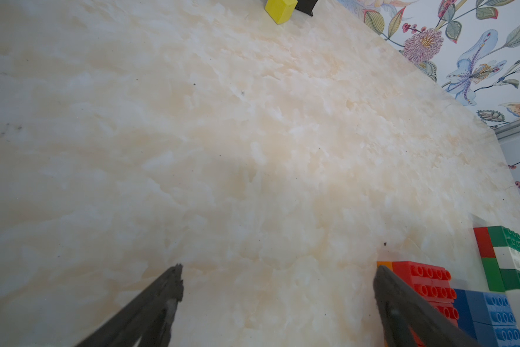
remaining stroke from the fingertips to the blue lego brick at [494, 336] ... 54 mm
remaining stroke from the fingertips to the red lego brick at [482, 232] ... 199 mm
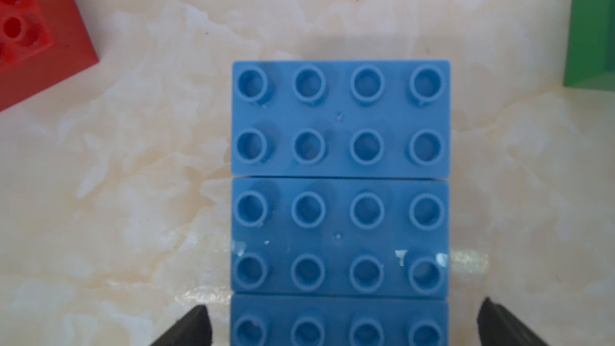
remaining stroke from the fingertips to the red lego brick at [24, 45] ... 47 mm
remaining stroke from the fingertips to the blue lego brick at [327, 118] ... 14 mm
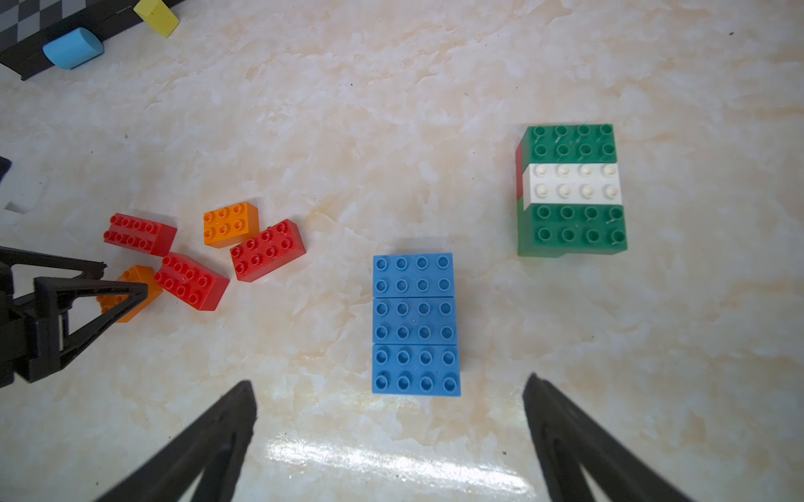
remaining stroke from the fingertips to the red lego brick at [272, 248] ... 172 mm
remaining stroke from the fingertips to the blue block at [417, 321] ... 103 mm
